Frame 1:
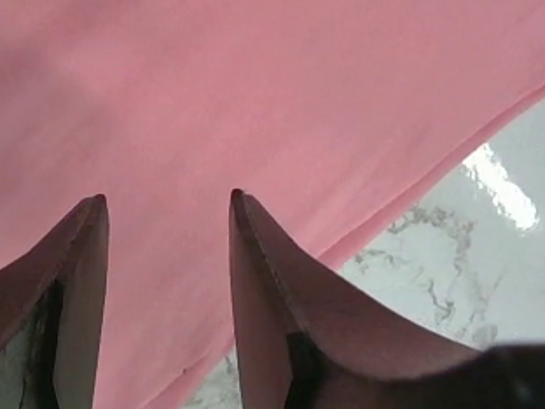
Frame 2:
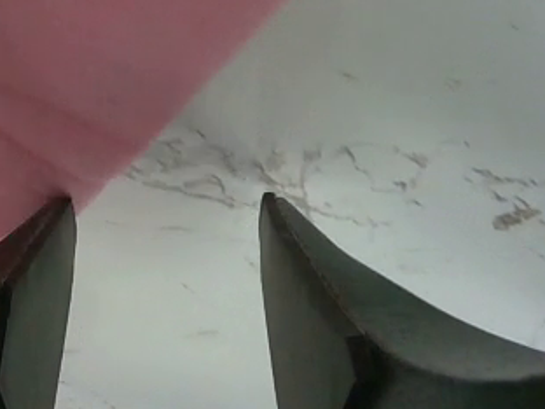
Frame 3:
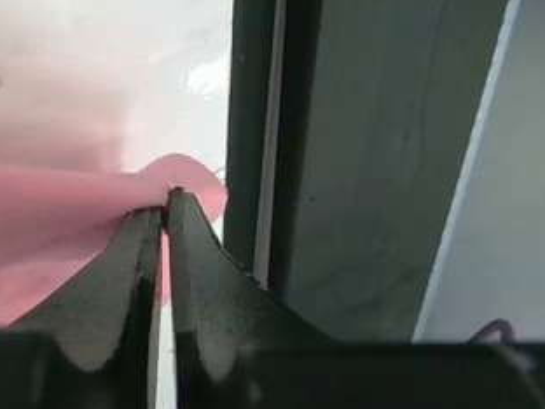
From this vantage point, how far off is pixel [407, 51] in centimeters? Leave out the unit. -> 27.1
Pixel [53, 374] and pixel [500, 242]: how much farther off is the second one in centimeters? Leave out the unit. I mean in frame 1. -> 19.8
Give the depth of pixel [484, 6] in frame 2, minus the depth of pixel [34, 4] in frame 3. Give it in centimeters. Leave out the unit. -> -2.7
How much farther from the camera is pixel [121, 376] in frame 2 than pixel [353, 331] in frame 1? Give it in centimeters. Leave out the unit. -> 14.8
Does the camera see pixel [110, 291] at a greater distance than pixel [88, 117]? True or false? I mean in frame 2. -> true
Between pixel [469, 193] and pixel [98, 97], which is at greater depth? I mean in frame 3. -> pixel [469, 193]
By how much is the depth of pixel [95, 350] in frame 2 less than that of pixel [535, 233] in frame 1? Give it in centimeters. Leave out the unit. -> 6.8
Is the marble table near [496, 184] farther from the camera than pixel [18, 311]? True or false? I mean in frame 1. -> true
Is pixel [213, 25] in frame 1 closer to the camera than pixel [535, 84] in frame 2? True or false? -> false
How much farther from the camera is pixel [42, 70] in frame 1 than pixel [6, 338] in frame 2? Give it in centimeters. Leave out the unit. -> 8.2
